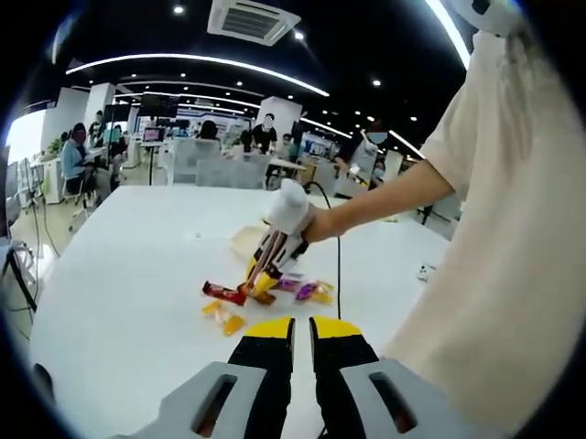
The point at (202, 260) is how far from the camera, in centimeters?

Approximately 46.5 centimeters.

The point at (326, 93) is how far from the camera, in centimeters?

Approximately 368.1 centimeters.

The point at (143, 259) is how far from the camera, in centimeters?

Approximately 37.9 centimeters.

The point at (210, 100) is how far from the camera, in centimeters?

Approximately 496.1 centimeters.

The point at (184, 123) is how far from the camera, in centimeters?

Approximately 474.9 centimeters.

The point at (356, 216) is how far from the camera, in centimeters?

Approximately 32.4 centimeters.

